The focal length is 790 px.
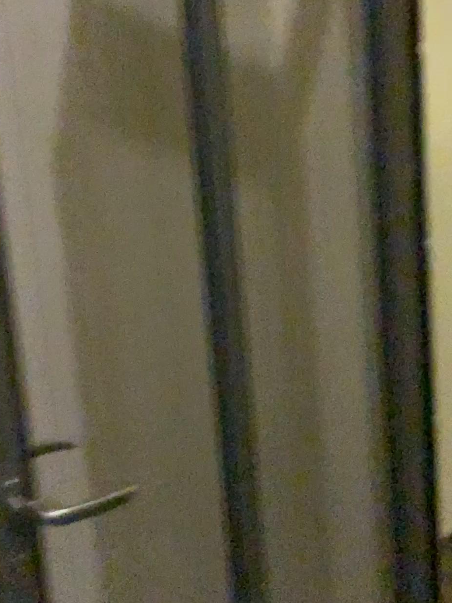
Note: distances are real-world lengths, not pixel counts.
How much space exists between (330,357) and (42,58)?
0.81 meters

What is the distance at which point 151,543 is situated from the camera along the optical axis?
1.51m

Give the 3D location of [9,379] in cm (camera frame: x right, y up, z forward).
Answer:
(-29, -10, 104)

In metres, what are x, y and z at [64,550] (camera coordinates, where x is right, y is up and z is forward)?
(-0.33, -0.51, 1.63)

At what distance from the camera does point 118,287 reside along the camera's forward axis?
1383 millimetres

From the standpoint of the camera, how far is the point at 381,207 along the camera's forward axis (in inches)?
55.4

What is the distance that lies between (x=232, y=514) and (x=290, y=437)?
0.43 metres

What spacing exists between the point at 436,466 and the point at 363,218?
4.86 ft

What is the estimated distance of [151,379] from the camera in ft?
4.79

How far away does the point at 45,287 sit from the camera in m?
1.47

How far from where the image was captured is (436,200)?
2.53 metres

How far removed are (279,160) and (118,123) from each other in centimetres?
39

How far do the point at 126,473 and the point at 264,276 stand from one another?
1.62ft

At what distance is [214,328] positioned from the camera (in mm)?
1224

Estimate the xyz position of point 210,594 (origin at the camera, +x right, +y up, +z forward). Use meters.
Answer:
(-0.03, -0.60, 1.64)

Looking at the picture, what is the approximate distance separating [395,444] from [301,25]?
0.82 m

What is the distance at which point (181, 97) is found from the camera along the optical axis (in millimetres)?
1435

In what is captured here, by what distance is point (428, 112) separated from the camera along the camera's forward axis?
2.47 meters
